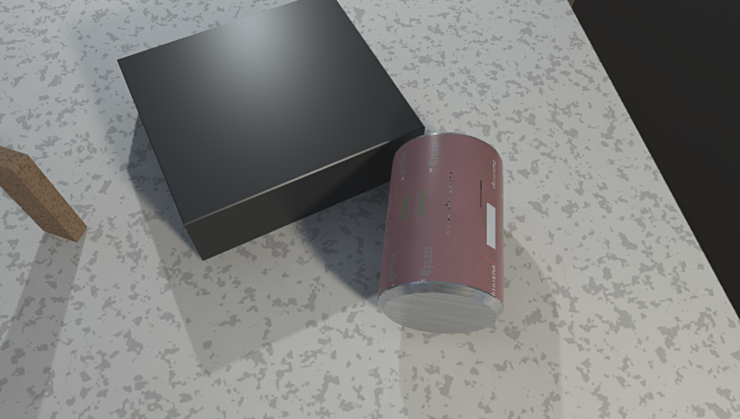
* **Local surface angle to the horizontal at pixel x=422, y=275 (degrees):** 22
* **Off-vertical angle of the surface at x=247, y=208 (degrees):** 0
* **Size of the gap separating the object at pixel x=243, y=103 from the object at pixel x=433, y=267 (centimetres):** 0.5
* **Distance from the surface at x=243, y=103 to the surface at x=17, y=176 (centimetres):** 14.4
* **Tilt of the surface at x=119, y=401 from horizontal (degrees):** 0
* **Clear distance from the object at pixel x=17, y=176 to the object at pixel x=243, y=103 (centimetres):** 6.3
